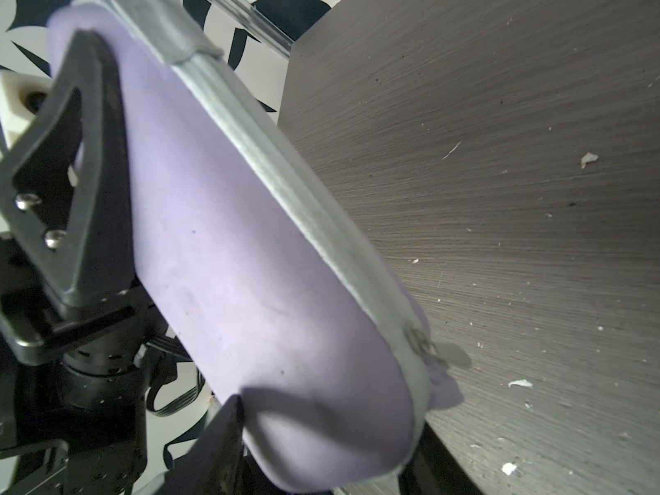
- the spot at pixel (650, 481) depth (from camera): 16.4 cm.
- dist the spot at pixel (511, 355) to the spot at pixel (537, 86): 21.8 cm.
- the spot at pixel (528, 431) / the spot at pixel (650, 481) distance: 6.0 cm.
